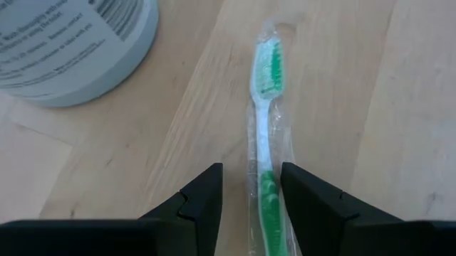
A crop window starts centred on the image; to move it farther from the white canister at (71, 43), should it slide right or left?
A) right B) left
A) right

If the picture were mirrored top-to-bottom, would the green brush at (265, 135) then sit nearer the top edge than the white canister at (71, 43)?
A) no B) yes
B) yes

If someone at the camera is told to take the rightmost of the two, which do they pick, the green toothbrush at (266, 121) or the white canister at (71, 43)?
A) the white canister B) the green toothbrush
B) the green toothbrush

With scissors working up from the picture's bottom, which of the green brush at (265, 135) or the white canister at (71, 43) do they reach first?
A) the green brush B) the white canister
A) the green brush

